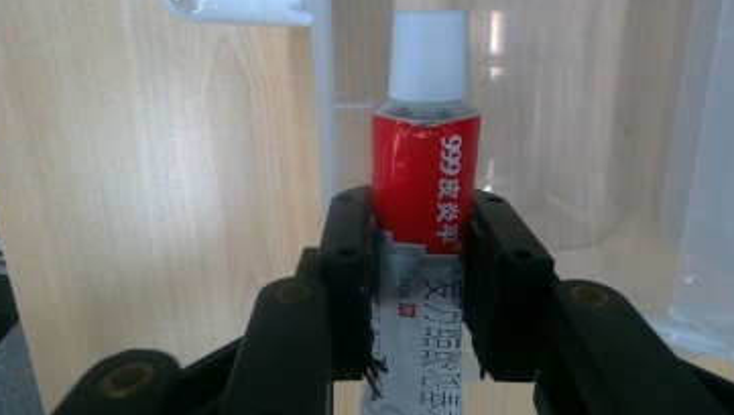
Prompt: Need depth of the point at <338, 127> from the camera. Answer in a sentence.
Response: It's about 23.7 centimeters away.

Prompt: Say the depth of the point at <379, 365>. Tell me briefly.
Response: 9.5 centimeters.

Prompt: Quick one: depth of the point at <196, 43>? Tell me briefly.
Response: Depth: 21.9 centimeters.

Prompt: How much distance separates the camera from the point at <684, 232>? Answer in a sentence.
Response: The depth is 27.6 centimeters.

